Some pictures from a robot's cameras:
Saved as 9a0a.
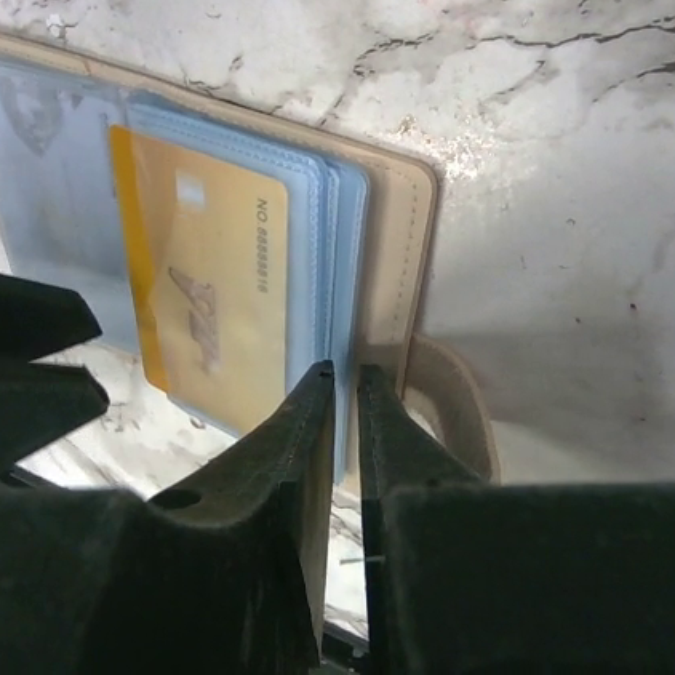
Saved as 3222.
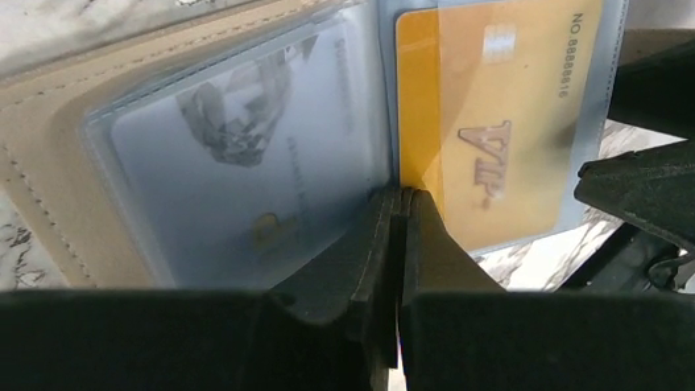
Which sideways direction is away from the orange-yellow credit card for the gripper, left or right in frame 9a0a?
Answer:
Right.
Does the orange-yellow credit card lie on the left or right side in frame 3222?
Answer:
Right.
